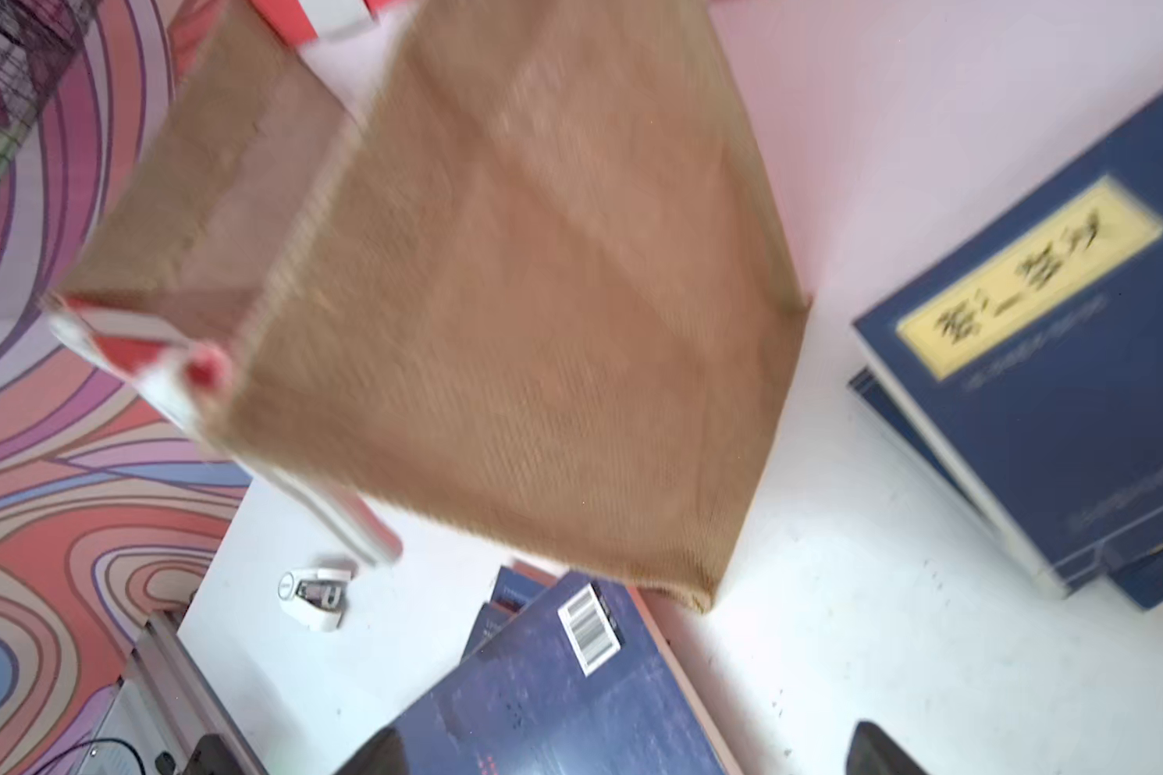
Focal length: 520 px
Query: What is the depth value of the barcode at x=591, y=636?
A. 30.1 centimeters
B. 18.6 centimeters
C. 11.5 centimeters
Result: A
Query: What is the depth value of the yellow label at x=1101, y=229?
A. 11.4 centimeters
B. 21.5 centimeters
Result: B
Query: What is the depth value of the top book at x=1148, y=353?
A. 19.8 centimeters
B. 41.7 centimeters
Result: A
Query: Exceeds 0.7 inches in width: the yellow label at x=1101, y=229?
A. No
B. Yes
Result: B
